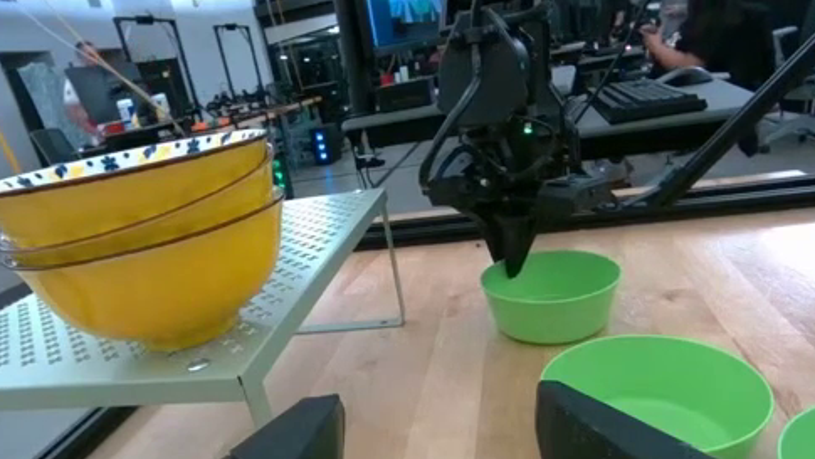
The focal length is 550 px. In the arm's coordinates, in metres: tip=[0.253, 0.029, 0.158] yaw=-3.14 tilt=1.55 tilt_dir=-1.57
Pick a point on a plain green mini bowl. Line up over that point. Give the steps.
Plain green mini bowl: pixel (669, 379)
Where the gripper would land: below the picture
Offset right in the picture ≈ 0.152 m
Offset up in the picture ≈ 0.212 m
Picture right, in the arm's axes = (cos(yaw), sin(yaw)) = (cos(-3.14), sin(-3.14)) = (-1.000, -0.002)
Picture up, in the arm's axes = (-sin(yaw), cos(yaw)) = (0.002, -1.000)
Move = offset right * picture right + offset up * picture up = 0.152 * (-1.000, -0.002) + 0.212 * (0.002, -1.000) = (-0.152, -0.212) m
Target = tip + move = (0.253, 0.029) + (-0.152, -0.212) = (0.101, -0.183) m
Distance to move = sqrt((-0.152)^2 + (-0.212)^2) = 0.261 m
Lined up to begin with (within 0.02 m)? 0.261 >= 0.02, so no
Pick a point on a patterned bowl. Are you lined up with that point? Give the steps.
Patterned bowl: pixel (79, 199)
Where the gripper would land: below the picture
Offset right in the picture ≈ -0.107 m
Offset up in the picture ≈ 0.087 m
Picture right, in the arm's axes = (cos(yaw), sin(yaw)) = (cos(-3.14), sin(-3.14)) = (-1.000, -0.002)
Picture up, in the arm's axes = (-sin(yaw), cos(yaw)) = (0.002, -1.000)
Move = offset right * picture right + offset up * picture up = -0.107 * (-1.000, -0.002) + 0.087 * (0.002, -1.000) = (0.107, -0.087) m
Target = tip + move = (0.253, 0.029) + (0.107, -0.087) = (0.360, -0.058) m
Distance to move = sqrt(0.107^2 + (-0.087)^2) = 0.138 m
Lined up (within 0.02 m)? 0.138 >= 0.02, so no
